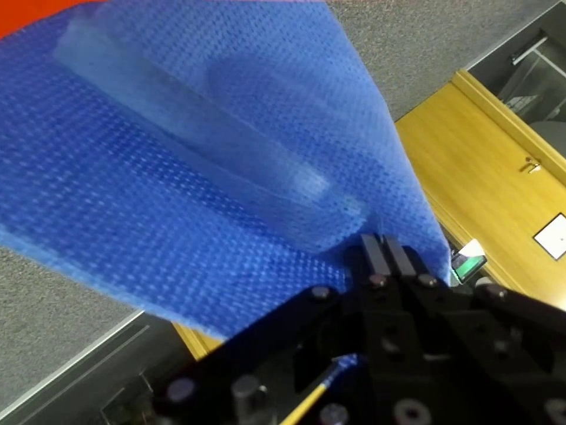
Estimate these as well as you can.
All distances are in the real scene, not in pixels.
<question>How far is the spot at (x=39, y=350) to the spot at (x=152, y=339)? Use a full sentence.</question>
<answer>The vector from the spot at (x=39, y=350) to the spot at (x=152, y=339) has a length of 104 centimetres.</answer>
<question>How far is the spot at (x=89, y=354) to the spot at (x=556, y=100)? Use a full sentence.</question>
<answer>The vector from the spot at (x=89, y=354) to the spot at (x=556, y=100) has a length of 465 centimetres.</answer>
<question>How far is the spot at (x=536, y=137) to the spot at (x=435, y=55)? Use a full sentence.</question>
<answer>The vector from the spot at (x=536, y=137) to the spot at (x=435, y=55) has a length of 109 centimetres.</answer>
